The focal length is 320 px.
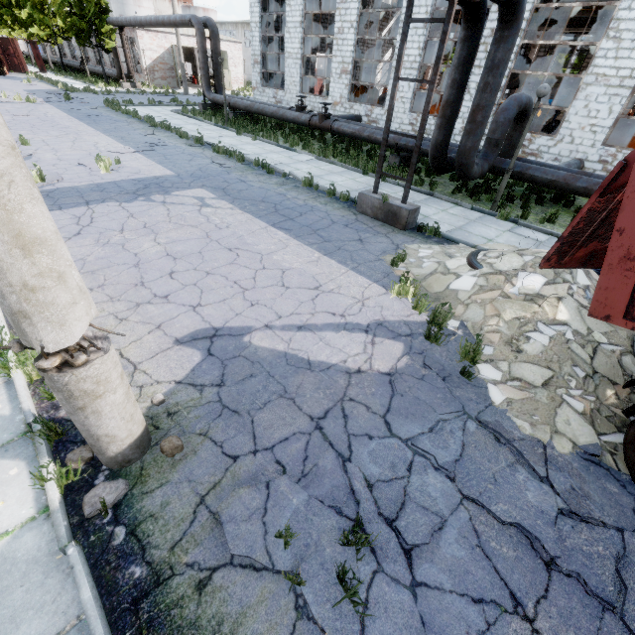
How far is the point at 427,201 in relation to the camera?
10969 millimetres

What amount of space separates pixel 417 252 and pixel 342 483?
230 inches

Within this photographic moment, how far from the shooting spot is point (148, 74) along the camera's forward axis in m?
33.2

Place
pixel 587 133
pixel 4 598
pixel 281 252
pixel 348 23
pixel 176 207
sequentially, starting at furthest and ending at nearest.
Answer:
pixel 348 23 > pixel 587 133 > pixel 176 207 > pixel 281 252 > pixel 4 598

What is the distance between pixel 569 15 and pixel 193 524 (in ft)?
122

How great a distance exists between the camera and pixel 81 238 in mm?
6961

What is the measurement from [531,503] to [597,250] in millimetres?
3354

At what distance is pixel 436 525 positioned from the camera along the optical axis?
3.05 metres

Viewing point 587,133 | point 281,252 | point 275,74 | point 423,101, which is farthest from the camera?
point 275,74

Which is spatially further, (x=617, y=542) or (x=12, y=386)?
(x=12, y=386)

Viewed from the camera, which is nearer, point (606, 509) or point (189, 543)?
point (189, 543)

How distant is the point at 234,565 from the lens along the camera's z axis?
2.69m

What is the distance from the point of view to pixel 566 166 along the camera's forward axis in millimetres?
11539

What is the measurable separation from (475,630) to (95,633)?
2814mm

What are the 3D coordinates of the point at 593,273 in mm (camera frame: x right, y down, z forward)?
(4763, -761, 5473)

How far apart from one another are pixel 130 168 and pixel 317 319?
10404 millimetres

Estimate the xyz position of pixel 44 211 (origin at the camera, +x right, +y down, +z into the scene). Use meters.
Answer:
(-1.79, -0.69, 2.08)

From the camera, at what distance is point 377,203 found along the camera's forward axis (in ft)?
29.5

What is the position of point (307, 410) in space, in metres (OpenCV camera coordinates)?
(-0.13, 1.16, 3.96)

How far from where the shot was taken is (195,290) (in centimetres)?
578

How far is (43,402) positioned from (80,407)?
174cm

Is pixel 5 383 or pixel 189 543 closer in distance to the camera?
pixel 189 543

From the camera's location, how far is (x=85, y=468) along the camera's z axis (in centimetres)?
321
